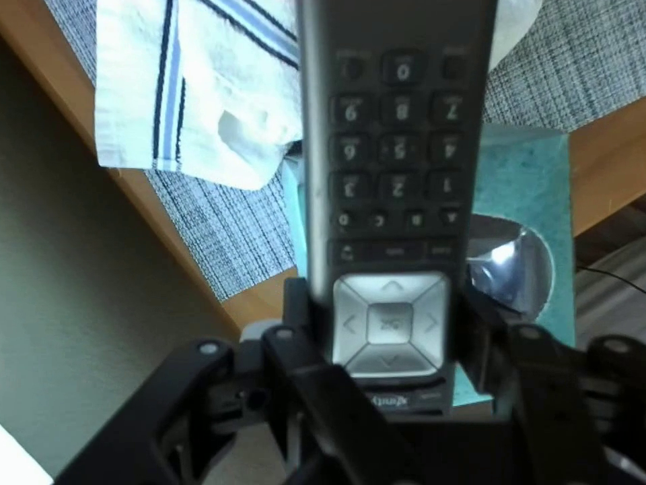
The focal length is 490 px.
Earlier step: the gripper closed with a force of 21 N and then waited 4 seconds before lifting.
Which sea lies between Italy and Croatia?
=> The Adriatic Sea lies between Italy and Croatia.
What distance separates the spot at pixel (377, 263) from the camera in metres? Round it.
=> 0.14 metres.
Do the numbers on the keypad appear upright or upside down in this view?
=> Upside down
Need to know the nearer one: the spot at pixel (530, 149) or the remote located at (393, 203).
=> The remote located at (393, 203).
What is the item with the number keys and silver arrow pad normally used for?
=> Controlling a TV from a distance
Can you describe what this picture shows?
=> A black gripper holds a dark remote control above a teal box, with a striped white cloth and a woven grey mat on a wooden surface nearby.
what is distance of the spot at pixel (606, 98) to the camera
(Unit: metres) Round it.
=> 0.33 metres.
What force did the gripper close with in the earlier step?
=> The gripper closed with a force of 21 N.
